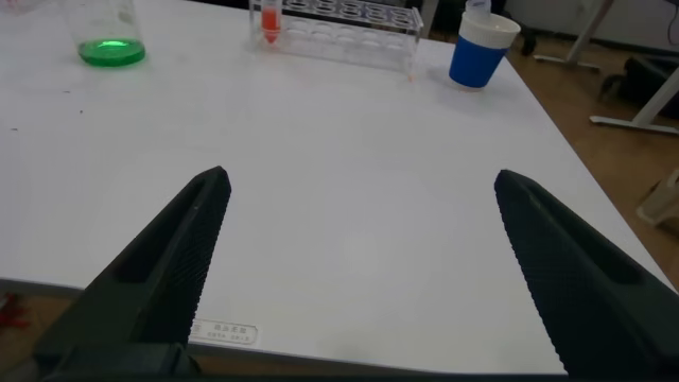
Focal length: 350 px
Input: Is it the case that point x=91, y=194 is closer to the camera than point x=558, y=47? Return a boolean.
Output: True
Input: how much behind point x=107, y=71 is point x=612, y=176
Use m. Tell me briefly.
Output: About 1.284 metres.
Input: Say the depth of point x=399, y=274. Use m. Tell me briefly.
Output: About 0.263 metres from the camera.
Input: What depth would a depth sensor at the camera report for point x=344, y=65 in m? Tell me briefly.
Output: Roughly 0.518 metres.
